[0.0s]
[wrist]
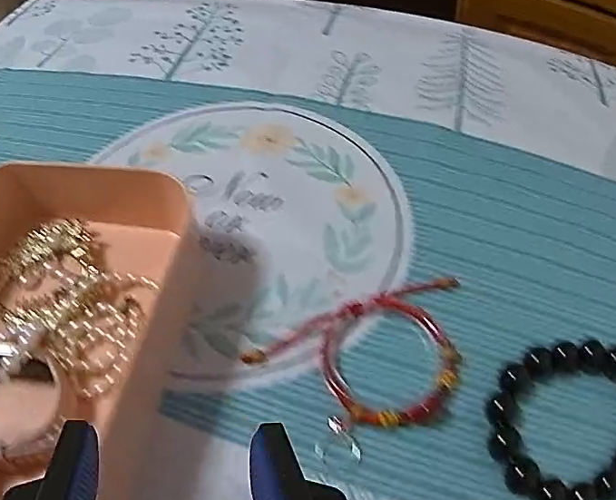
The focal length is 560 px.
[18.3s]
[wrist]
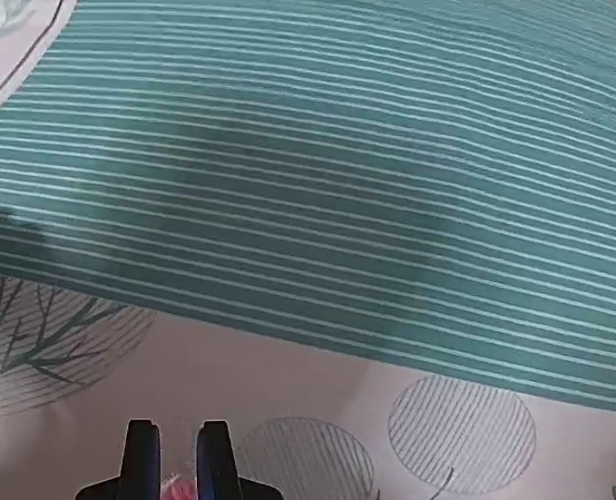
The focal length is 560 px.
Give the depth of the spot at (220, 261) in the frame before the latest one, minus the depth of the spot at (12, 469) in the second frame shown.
171 mm

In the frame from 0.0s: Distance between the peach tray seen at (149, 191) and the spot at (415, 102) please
about 225 mm

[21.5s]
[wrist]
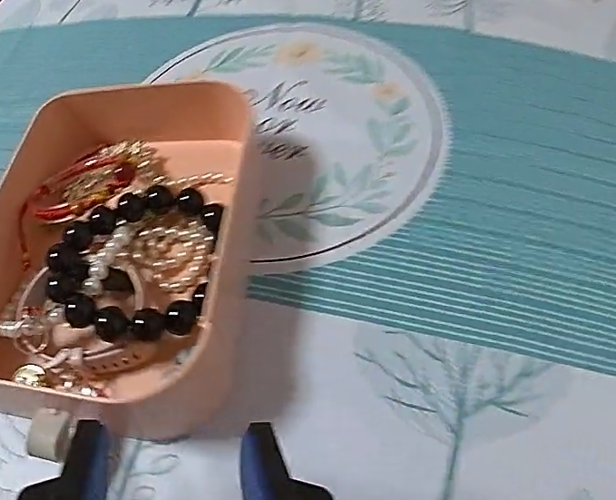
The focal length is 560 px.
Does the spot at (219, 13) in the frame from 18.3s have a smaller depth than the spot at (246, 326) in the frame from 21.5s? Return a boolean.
true

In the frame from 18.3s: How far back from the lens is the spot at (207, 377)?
about 177 mm

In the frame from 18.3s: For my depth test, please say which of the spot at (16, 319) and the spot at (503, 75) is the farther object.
the spot at (503, 75)

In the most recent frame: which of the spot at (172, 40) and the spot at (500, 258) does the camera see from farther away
the spot at (172, 40)

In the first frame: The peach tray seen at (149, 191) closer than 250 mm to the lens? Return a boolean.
false

